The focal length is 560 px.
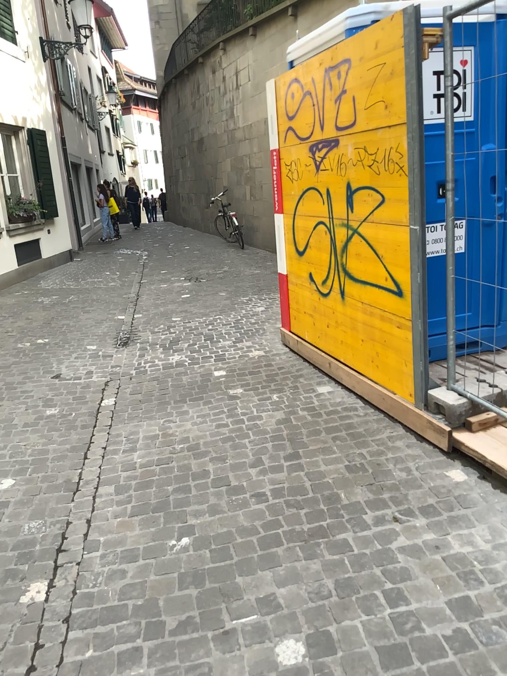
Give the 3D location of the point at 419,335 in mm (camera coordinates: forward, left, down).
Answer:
(2998, -896, 26)

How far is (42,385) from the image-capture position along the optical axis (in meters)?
4.35

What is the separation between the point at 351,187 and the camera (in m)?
3.40

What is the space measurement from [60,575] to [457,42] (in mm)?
3529

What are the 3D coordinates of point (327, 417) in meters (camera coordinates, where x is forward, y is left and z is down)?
(3.44, -0.46, 0.53)

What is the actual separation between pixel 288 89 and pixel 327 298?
153cm

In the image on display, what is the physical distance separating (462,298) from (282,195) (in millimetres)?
1569

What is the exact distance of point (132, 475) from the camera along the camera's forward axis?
3.00 metres

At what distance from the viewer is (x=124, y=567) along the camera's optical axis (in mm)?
2291

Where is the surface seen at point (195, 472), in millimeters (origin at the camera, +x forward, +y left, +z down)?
(2967, 302, 753)

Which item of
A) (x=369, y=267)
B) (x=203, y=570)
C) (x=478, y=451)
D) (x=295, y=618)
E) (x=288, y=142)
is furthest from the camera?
(x=288, y=142)

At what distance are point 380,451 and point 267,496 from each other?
2.26ft

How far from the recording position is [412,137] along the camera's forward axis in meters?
2.71

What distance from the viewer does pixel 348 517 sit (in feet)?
8.05

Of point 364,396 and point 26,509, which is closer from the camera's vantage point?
point 26,509

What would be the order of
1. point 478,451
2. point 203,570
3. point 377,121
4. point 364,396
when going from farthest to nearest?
point 364,396 → point 377,121 → point 478,451 → point 203,570

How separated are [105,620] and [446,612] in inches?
47.1

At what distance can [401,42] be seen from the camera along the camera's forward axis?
8.70 feet

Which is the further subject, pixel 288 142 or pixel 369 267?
pixel 288 142

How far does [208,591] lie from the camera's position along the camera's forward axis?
212 centimetres

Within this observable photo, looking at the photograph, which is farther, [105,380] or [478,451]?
[105,380]

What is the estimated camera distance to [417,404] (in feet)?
10.2

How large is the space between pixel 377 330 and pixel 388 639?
1.88m
